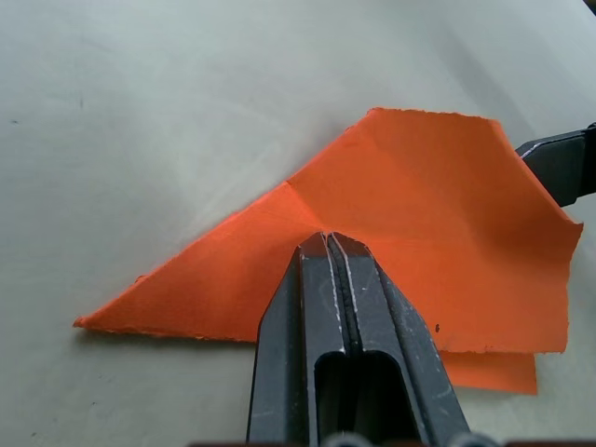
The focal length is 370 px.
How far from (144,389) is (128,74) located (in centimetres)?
8.2

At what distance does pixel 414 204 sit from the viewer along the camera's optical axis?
0.124 metres

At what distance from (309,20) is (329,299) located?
12.8 cm

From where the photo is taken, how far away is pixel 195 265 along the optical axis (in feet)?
0.288

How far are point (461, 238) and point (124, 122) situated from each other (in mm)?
112

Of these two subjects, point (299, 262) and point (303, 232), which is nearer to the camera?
point (299, 262)

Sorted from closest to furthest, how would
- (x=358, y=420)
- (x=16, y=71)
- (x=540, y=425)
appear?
(x=358, y=420)
(x=16, y=71)
(x=540, y=425)

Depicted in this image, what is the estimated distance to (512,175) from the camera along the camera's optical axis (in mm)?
132

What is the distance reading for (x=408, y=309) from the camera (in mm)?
67

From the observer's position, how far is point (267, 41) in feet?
0.434

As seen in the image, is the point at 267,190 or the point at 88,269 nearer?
the point at 88,269

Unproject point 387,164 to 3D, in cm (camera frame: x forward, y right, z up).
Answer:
(12.5, 3.0, 2.0)

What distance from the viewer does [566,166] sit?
14.7 centimetres

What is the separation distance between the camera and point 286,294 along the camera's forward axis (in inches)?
2.76

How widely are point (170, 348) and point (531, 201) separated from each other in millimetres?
128

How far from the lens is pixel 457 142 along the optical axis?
0.435ft

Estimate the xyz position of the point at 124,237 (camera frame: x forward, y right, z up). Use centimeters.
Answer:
(8.2, -3.9, -0.3)

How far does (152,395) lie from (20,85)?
0.257 ft

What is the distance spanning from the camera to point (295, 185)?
111 millimetres

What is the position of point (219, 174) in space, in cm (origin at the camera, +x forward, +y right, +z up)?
(10.1, -2.2, 1.3)

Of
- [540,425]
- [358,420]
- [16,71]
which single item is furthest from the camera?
[540,425]

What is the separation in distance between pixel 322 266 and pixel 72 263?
2.07 inches
